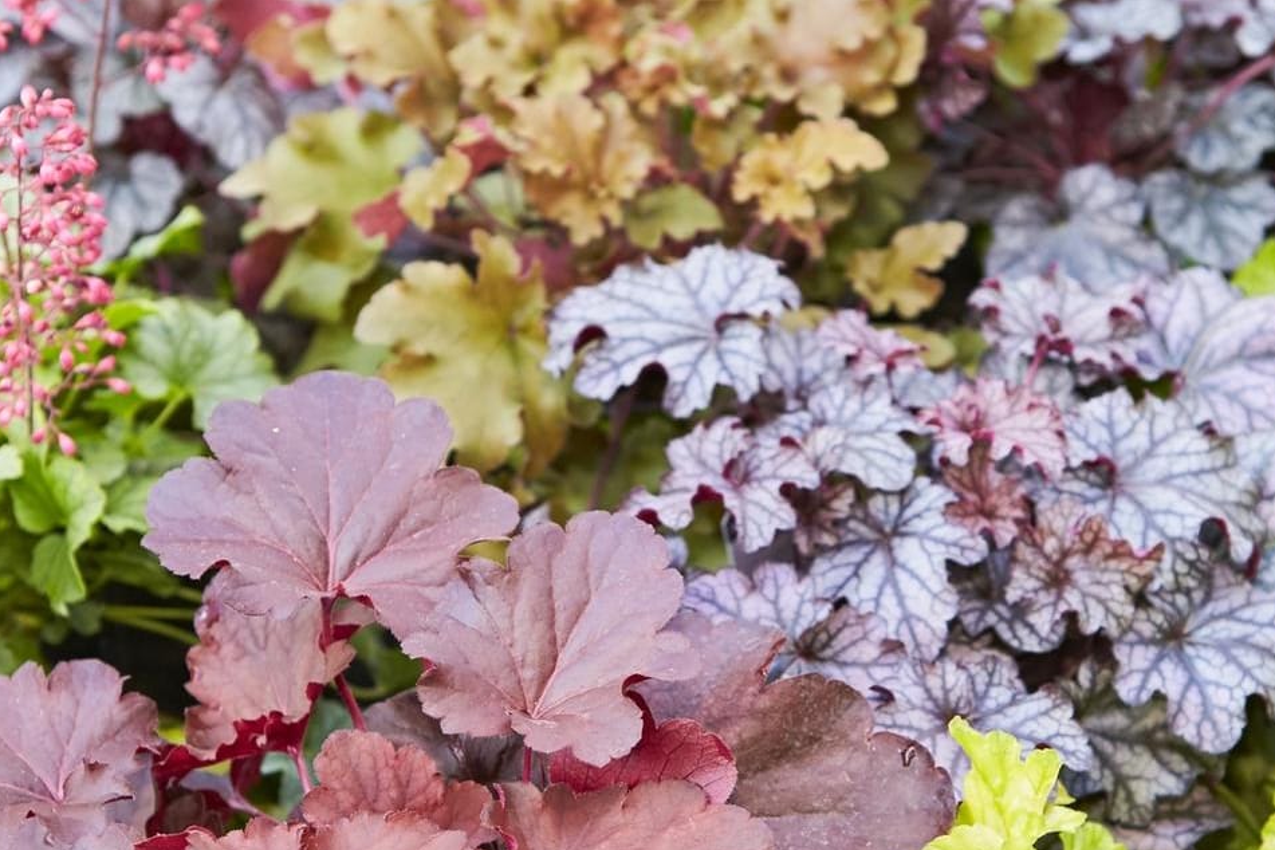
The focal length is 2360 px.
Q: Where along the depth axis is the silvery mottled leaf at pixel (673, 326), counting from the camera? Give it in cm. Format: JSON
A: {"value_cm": 80.7}
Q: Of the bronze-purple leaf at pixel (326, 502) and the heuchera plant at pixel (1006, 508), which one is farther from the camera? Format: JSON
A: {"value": "heuchera plant"}
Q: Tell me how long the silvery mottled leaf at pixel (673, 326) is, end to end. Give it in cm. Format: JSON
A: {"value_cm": 9.0}
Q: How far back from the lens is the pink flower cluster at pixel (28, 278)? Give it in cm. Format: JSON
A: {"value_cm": 75.4}
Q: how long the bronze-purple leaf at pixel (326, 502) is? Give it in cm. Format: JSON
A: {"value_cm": 10.1}
